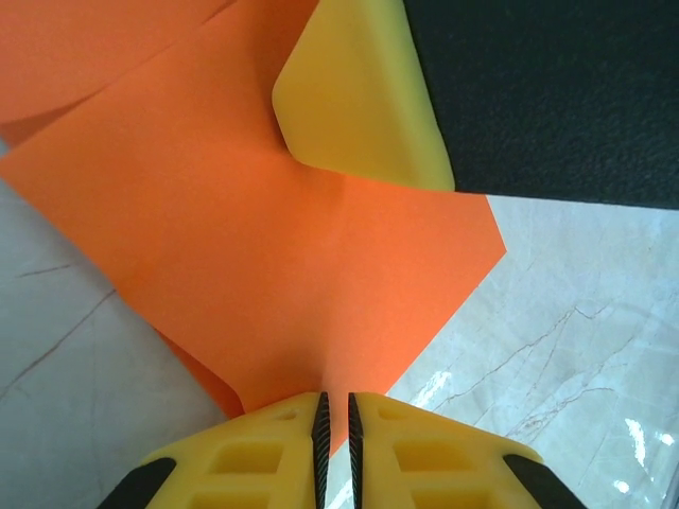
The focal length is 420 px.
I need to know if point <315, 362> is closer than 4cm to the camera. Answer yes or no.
No
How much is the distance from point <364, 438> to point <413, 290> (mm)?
Around 50mm, point to point.
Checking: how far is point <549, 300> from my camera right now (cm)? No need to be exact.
Estimated at 15cm.
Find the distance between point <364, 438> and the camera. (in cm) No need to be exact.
Around 7cm.
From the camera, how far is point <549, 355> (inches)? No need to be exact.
It's roughly 6in from the lens.
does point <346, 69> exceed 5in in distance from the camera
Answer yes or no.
No
